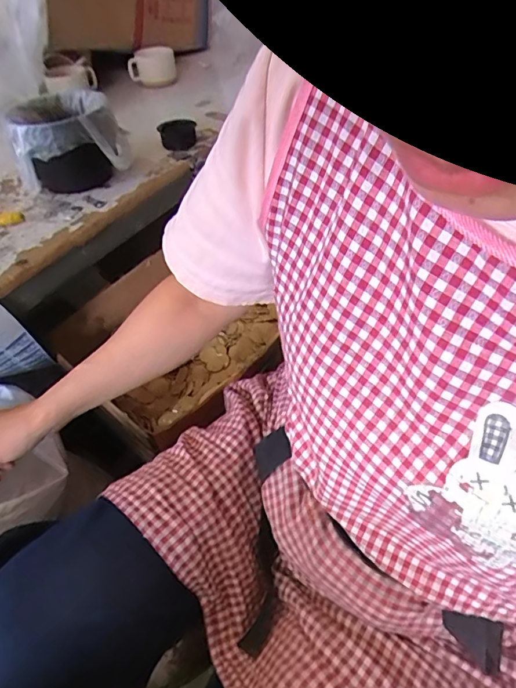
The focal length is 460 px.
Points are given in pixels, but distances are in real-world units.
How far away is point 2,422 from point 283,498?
1.022ft

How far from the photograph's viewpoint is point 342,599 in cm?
36.8

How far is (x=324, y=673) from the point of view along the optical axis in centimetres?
35.9

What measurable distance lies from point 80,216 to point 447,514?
0.611 metres

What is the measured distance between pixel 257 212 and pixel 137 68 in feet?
3.142

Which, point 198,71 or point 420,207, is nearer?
point 420,207

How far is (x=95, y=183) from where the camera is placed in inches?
27.94

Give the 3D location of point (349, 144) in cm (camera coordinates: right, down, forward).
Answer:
(4.9, -10.7, 24.7)

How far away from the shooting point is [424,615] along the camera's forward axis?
347 mm

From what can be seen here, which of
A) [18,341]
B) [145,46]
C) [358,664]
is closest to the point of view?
[358,664]

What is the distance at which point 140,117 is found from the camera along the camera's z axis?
1064mm

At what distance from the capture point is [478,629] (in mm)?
334

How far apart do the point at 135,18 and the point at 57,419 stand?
37.88 inches

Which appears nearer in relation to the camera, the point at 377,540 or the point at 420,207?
the point at 420,207

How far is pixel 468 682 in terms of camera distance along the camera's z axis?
14.51 inches

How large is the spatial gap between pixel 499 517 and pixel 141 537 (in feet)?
0.926

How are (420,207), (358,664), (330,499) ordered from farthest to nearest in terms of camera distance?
(358,664)
(330,499)
(420,207)

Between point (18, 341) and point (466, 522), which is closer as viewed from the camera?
point (466, 522)

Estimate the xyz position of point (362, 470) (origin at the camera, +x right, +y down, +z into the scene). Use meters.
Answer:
(0.063, 0.077, 0.279)

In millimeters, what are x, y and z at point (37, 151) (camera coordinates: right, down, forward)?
(-305, -266, 633)

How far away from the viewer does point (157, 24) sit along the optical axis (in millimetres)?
1084

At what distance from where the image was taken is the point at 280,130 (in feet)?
0.909

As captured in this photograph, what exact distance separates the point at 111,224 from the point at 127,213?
3.6 cm
